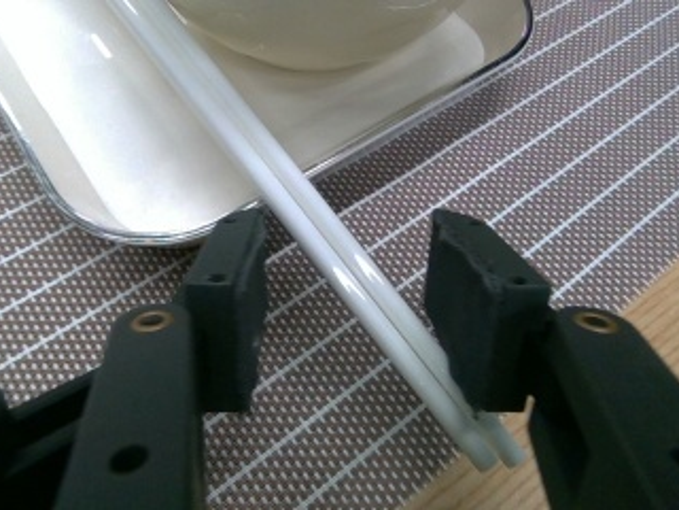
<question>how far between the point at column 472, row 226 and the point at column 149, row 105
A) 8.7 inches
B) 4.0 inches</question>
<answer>B)</answer>
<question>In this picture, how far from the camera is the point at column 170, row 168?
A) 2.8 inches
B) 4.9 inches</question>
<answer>B)</answer>
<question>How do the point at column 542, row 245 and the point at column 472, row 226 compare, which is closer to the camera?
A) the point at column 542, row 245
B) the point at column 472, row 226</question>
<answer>B)</answer>
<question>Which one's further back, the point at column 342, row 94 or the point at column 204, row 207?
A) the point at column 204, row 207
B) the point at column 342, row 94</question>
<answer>B)</answer>
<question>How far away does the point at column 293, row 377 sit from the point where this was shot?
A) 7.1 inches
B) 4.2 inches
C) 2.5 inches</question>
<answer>B)</answer>
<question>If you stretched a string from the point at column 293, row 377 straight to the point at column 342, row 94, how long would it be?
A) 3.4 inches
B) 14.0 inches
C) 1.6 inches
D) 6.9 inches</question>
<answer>A)</answer>
